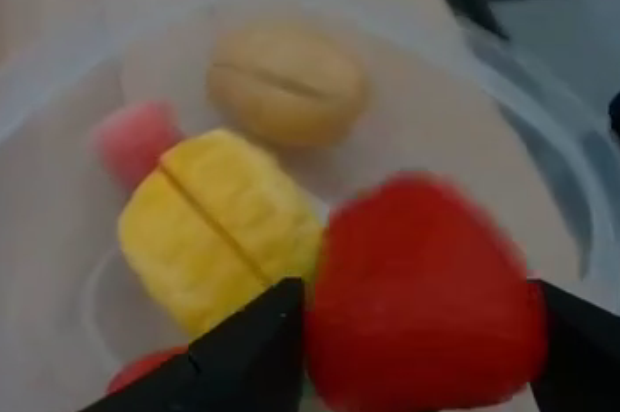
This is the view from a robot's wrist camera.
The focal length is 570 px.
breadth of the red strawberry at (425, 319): 1.3 in
